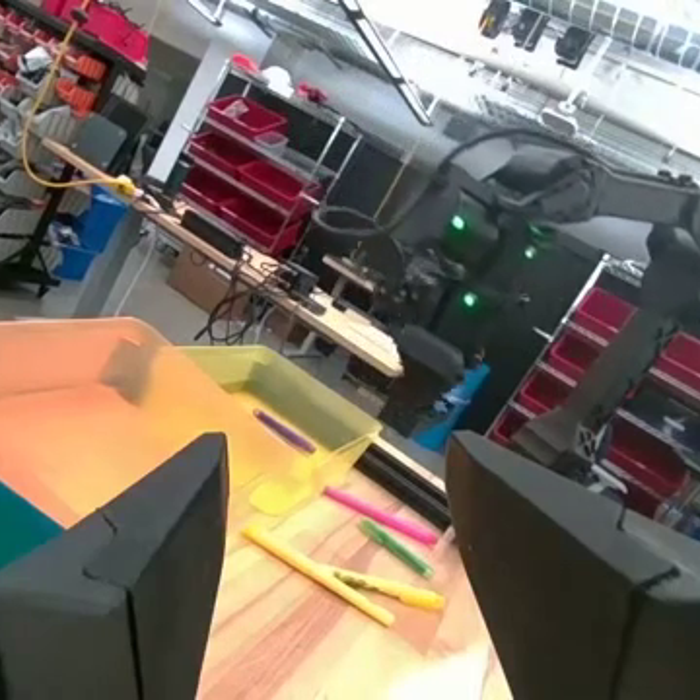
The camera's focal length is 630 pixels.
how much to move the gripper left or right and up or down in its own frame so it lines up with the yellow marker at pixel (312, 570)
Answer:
Right by 1.0 centimeters; down by 27.3 centimeters.
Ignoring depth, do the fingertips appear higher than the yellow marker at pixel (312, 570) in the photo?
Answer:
Yes.
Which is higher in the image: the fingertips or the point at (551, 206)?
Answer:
The point at (551, 206).
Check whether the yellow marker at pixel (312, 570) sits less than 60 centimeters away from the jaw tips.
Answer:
Yes.
